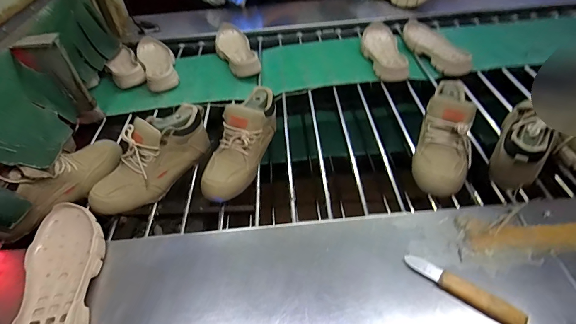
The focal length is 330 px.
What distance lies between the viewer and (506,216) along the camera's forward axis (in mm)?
548

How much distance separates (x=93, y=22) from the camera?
1.035 metres

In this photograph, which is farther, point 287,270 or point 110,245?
point 110,245

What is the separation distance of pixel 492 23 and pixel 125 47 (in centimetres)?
126.0

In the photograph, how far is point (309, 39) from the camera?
114.2 cm

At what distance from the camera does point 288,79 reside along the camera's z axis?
96.7 cm

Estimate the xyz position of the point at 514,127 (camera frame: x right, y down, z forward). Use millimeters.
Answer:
(427, -65, 615)

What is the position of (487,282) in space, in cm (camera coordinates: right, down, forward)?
(29.5, 17.8, 48.1)

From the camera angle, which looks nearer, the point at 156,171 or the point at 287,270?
the point at 287,270

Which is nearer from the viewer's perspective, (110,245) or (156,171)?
(110,245)

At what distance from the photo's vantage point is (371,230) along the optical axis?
554 mm

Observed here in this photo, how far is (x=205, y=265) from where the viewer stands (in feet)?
1.701

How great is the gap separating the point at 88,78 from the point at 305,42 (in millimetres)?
693

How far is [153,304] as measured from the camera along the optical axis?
479mm

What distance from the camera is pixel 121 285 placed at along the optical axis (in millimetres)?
500

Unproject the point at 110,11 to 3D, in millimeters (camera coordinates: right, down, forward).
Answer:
(-601, -509, 1100)

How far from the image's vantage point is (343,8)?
1373mm

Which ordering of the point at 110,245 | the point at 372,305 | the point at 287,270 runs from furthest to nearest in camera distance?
the point at 110,245 > the point at 287,270 > the point at 372,305

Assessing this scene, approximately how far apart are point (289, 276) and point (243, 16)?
113.3 centimetres

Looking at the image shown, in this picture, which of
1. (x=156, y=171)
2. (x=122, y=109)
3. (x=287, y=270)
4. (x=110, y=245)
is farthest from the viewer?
(x=122, y=109)

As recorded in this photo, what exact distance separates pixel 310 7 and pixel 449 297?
131.5 centimetres

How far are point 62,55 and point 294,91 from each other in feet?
1.834

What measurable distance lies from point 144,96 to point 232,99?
26.4 centimetres
